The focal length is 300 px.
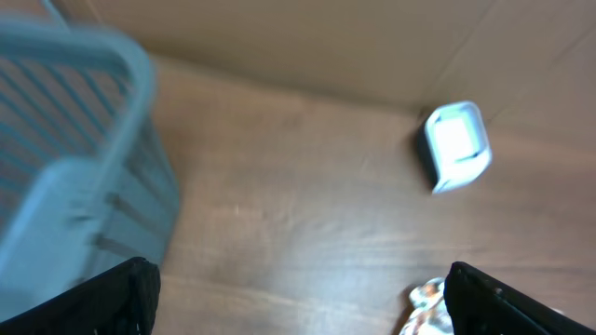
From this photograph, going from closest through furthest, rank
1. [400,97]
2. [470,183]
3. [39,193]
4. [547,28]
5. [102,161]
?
1. [102,161]
2. [547,28]
3. [39,193]
4. [470,183]
5. [400,97]

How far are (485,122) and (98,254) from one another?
2.167ft

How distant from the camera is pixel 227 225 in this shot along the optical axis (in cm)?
48.8

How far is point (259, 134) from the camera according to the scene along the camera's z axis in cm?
56.1

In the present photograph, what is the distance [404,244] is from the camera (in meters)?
0.494

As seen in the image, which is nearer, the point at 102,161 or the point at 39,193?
the point at 102,161

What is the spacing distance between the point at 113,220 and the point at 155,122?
33.9 cm

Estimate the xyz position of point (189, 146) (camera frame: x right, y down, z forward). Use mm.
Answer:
(-198, -39, 542)

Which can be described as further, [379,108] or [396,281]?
[379,108]

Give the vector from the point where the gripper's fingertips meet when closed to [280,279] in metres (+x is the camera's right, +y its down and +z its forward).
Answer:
(-0.028, 0.135, 0.364)

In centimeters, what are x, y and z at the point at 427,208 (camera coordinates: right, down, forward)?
(22.2, 7.0, 52.2)

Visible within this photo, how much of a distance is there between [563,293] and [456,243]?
0.583 ft

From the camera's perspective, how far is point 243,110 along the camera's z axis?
58.1 centimetres

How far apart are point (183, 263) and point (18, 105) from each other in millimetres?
293

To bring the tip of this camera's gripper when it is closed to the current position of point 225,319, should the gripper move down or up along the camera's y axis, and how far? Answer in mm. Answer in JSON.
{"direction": "down", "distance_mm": 184}

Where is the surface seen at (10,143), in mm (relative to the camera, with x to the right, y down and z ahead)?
(-392, -34, 407)

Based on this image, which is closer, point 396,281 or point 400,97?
point 396,281

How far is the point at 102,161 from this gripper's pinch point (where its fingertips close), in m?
0.198

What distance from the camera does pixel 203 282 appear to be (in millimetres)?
450

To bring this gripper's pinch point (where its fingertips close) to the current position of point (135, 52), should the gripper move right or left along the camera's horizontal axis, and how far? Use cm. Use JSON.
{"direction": "left", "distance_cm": 14.3}

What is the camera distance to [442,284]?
16.82 inches

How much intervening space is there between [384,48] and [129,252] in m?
0.459

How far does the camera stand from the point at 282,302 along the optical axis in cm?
44.6

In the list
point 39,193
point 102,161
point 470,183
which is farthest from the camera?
point 470,183

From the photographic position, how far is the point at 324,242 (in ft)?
1.598

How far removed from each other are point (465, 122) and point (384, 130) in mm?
140

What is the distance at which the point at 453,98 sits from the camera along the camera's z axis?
55.8 centimetres
